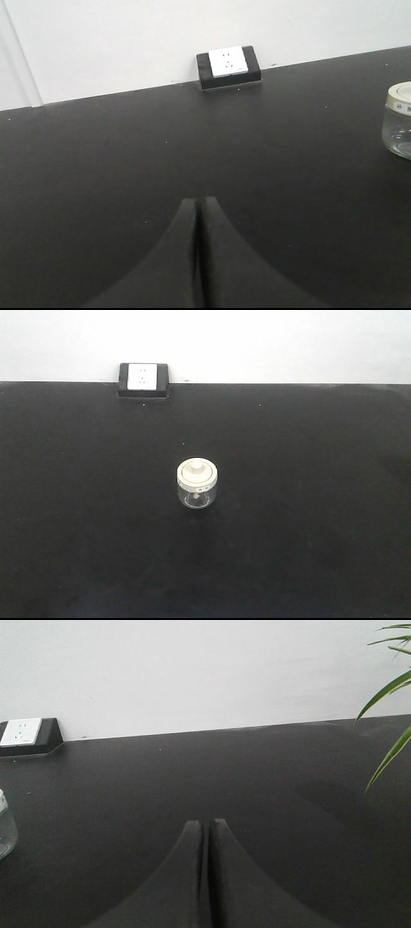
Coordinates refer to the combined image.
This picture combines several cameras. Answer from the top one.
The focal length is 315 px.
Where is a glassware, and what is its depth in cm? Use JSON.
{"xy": [399, 121], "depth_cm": 38.0}
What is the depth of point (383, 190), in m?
0.350
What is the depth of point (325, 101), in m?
0.597
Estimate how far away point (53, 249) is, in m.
0.341
